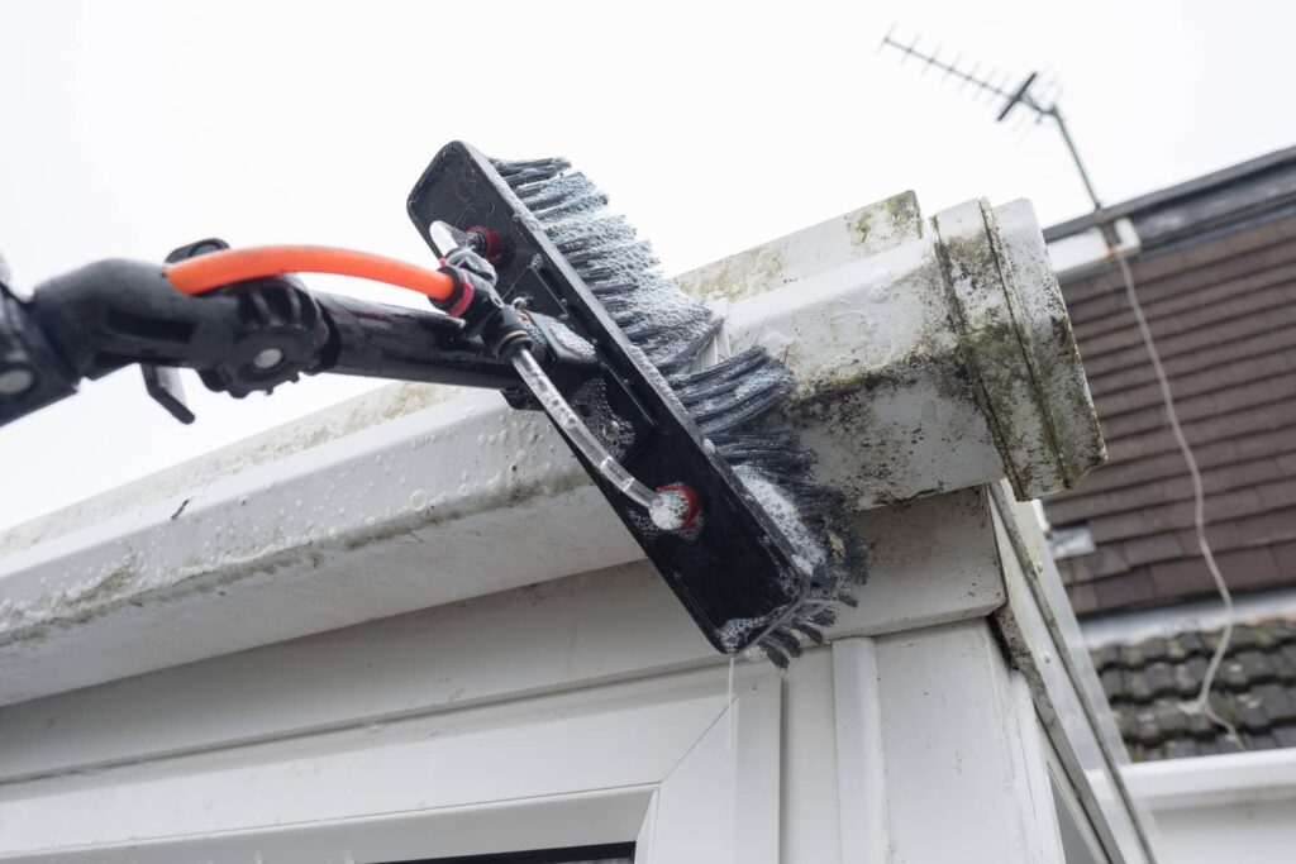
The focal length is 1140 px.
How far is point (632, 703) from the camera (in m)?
0.643
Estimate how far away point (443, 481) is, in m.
0.605
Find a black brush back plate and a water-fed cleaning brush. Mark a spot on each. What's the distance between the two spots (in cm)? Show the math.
Black brush back plate: at (638, 397), depth ≈ 50.2 cm
Water-fed cleaning brush: at (661, 402), depth ≈ 49.4 cm
Offset across the image ≈ 1.0 cm
Depth offset = 50.2 - 49.4 = 0.8 cm
Straight-line distance = sqrt(offset across the image^2 + depth offset^2) = sqrt(1.0^2 + 0.8^2) = 1.3 cm
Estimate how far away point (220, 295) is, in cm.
37.9
